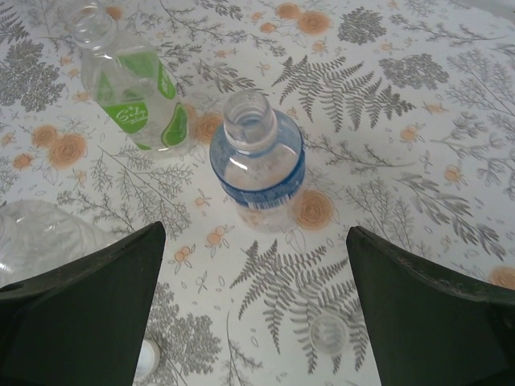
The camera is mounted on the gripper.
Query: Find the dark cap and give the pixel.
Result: There isn't a dark cap in this view.
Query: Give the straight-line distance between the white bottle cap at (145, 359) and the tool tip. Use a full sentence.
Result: The Euclidean distance from the gripper fingertips to the white bottle cap at (145, 359) is 19.6 cm.
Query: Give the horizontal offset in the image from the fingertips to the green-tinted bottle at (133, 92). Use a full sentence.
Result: Relative to the jaws, the side-to-side position of the green-tinted bottle at (133, 92) is 10.0 cm left.
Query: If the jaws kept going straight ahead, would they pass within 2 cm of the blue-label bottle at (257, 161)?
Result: Yes
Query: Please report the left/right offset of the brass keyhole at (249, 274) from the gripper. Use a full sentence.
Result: I can't answer that: there isn't a brass keyhole in the photo.
